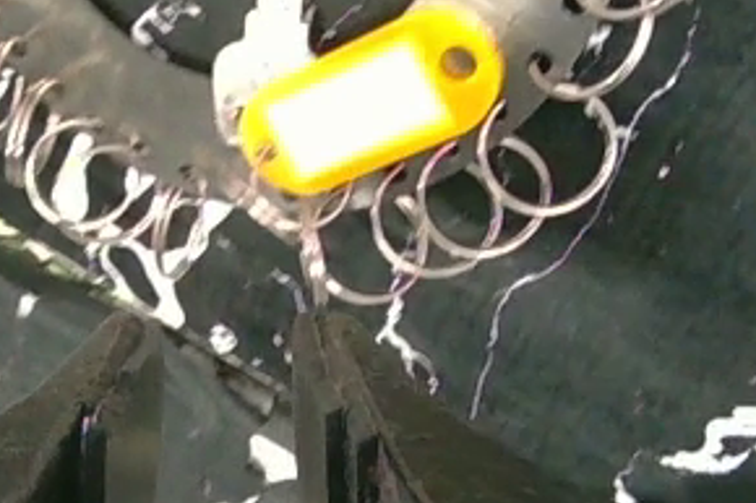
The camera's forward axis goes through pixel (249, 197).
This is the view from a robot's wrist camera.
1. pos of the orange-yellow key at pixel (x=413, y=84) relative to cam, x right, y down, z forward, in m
(0.027, -0.019, 0.171)
